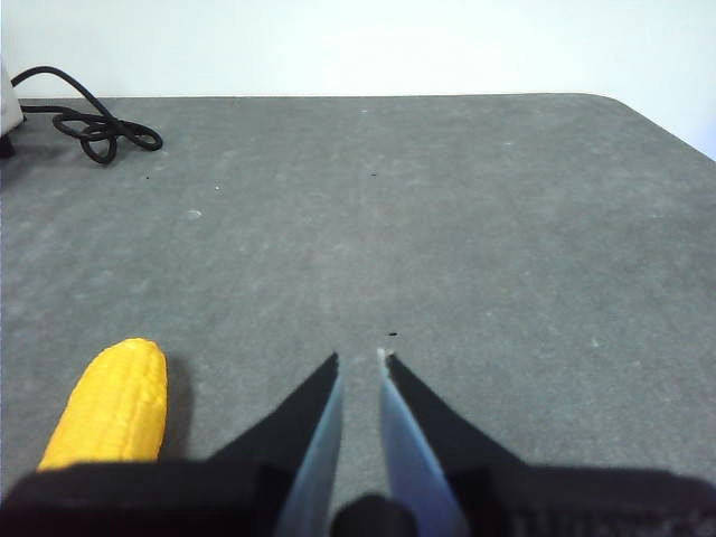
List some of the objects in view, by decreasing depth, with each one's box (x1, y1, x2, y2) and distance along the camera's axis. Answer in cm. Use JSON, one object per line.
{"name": "black cable", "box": [11, 66, 163, 164], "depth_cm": 53.0}
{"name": "white plastic device", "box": [0, 65, 22, 135], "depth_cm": 51.2}
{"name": "yellow corn cob", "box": [38, 339, 167, 470], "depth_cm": 21.2}

